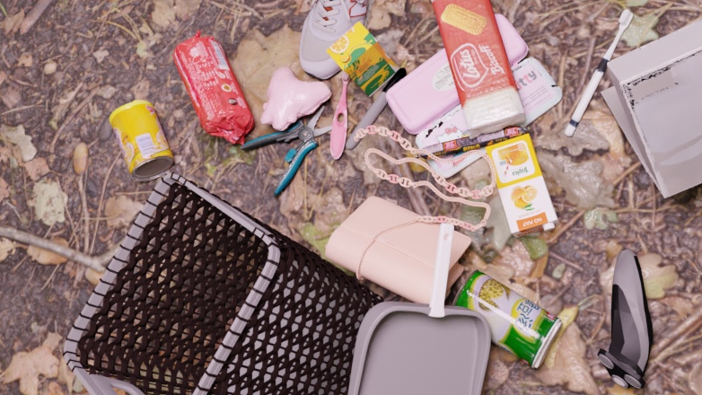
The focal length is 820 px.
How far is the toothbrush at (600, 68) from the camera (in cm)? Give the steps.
Opposite edges: (630, 10), (566, 136)
Actual size across the line of sight ≈ 18.4 cm
Apparent size = √((630 - 566)² + (136 - 10)²) = 141 px
Depth = focal length · actual size / apparent size = 820 · 18.4 / 141 = 107.0 cm
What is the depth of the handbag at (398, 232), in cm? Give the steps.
Opposite edges: (417, 148), (362, 280)
Actual size across the line of sight ≈ 17.7 cm
Apparent size = √((417 - 362)² + (280 - 148)²) = 143 px
Depth = focal length · actual size / apparent size = 820 · 17.7 / 143 = 101.5 cm
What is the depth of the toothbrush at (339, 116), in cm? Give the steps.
Opposite edges: (343, 72), (336, 159)
Actual size across the line of sight ≈ 12.3 cm
Apparent size = √((343 - 336)² + (159 - 72)²) = 87 px
Depth = focal length · actual size / apparent size = 820 · 12.3 / 87 = 115.9 cm
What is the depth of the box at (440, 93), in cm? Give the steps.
Opposite edges: (417, 144), (537, 59)
Actual size across the line of sight ≈ 19.8 cm
Apparent size = √((537 - 417)² + (144 - 59)²) = 147 px
Depth = focal length · actual size / apparent size = 820 · 19.8 / 147 = 110.4 cm
